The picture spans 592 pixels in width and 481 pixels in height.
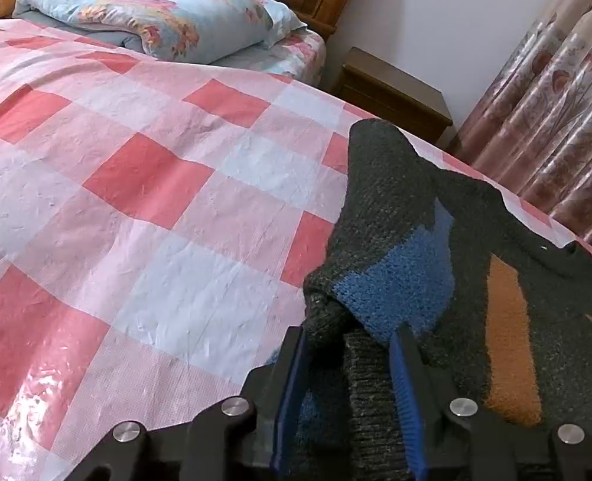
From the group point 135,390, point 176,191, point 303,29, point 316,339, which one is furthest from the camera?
point 303,29

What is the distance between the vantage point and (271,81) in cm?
31.6

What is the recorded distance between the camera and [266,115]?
265 mm

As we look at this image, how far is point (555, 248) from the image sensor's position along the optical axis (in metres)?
0.284

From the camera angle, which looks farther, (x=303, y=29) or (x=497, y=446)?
(x=303, y=29)

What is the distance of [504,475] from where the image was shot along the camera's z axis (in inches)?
1.92

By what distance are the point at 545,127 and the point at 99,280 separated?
1195 millimetres

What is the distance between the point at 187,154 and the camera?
0.201m

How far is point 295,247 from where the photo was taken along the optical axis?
0.607ft

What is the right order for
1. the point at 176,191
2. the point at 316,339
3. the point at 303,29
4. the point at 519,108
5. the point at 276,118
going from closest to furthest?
the point at 316,339 → the point at 176,191 → the point at 276,118 → the point at 519,108 → the point at 303,29

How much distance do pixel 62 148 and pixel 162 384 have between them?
13.9 cm

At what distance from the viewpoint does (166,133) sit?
20.5cm

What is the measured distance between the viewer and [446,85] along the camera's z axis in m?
1.420

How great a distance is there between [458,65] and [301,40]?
723mm

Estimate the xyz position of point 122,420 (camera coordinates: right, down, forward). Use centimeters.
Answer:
(-5.9, 5.8, 9.9)

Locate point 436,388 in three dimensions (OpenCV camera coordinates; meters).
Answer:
(0.035, 0.039, 0.083)

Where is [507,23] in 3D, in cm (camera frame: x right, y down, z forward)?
(85.8, -93.7, 114.2)

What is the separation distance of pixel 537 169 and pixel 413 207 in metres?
0.969

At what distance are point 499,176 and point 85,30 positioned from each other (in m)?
1.235

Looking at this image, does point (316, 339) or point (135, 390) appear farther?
point (316, 339)

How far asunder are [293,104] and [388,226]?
17.5 centimetres

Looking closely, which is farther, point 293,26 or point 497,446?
point 293,26

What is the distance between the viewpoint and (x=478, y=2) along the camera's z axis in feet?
3.721
